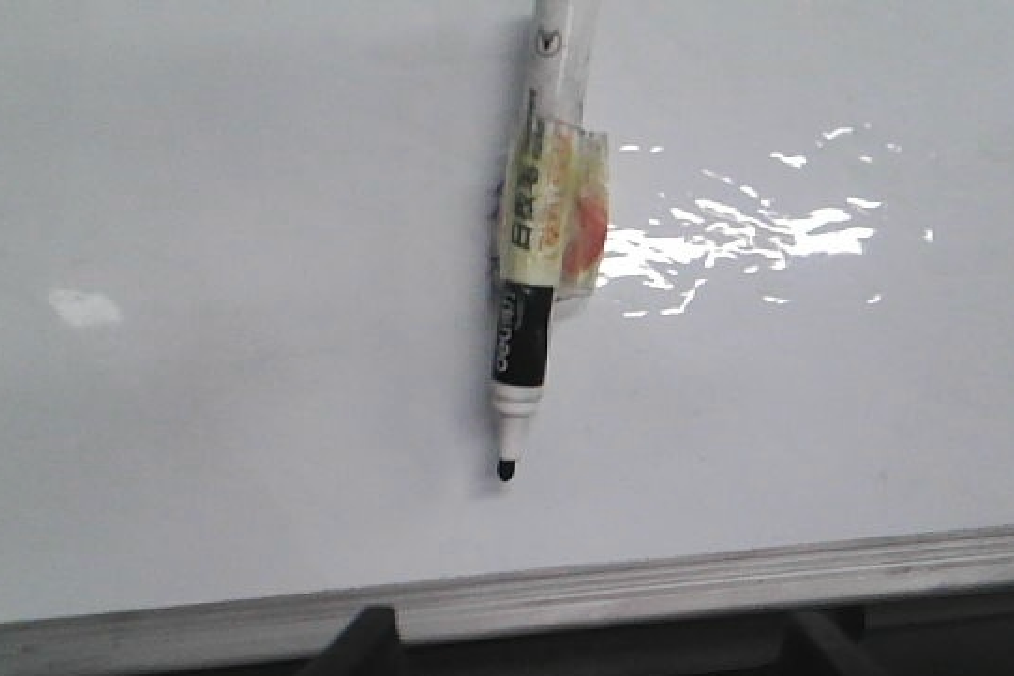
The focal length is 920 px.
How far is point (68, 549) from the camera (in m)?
0.261
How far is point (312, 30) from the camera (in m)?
0.235
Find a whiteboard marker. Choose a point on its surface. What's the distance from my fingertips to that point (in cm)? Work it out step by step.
Where the fingertips would meet: pixel (586, 674), depth ≈ 11.6 cm
Whiteboard marker: pixel (536, 201), depth ≈ 22.8 cm
Ahead = object depth − fingertip depth = 22.8 − 11.6 = 11.2 cm
Right of the fingertips ≈ -1.3 cm
Down from the fingertips ≈ -8.5 cm
Straight-line distance = √(ahead² + right² + down²) = √(11.2² + (-1.3)² + (-8.5)²) = 14.1 cm
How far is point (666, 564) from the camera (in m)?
0.279
